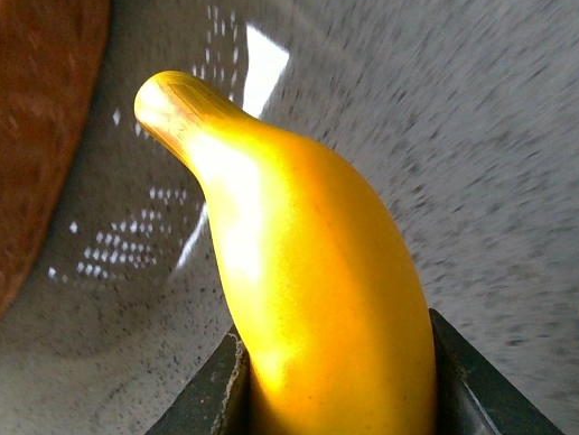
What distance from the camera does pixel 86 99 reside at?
0.214 metres

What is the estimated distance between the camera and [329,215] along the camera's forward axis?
73mm

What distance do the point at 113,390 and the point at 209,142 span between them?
176mm

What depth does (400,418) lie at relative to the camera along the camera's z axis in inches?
2.66

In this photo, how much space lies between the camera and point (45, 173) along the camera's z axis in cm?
21.0

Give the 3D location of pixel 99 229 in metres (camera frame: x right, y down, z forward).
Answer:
(-0.093, 0.006, 0.220)

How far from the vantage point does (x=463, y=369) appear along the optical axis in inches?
3.05

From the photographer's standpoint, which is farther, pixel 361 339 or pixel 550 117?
pixel 550 117

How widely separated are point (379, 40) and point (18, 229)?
183mm

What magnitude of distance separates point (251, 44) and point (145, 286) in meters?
0.117

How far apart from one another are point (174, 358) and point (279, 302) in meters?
0.145

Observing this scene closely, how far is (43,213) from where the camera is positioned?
0.223 meters

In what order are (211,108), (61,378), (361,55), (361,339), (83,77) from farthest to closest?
(61,378), (83,77), (361,55), (211,108), (361,339)

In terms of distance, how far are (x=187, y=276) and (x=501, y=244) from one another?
0.415ft

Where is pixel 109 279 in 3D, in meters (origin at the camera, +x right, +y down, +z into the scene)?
(-0.087, 0.030, 0.217)

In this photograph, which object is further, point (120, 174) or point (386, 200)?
point (120, 174)

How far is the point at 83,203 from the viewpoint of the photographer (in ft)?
0.736

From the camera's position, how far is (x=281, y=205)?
0.244 feet

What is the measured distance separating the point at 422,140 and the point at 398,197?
0.070ft

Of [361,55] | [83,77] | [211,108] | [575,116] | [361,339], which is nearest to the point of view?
[361,339]

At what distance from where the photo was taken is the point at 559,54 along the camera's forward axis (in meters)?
0.136

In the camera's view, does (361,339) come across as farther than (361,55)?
No

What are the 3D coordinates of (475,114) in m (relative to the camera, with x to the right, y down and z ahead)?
(0.062, -0.034, 0.146)
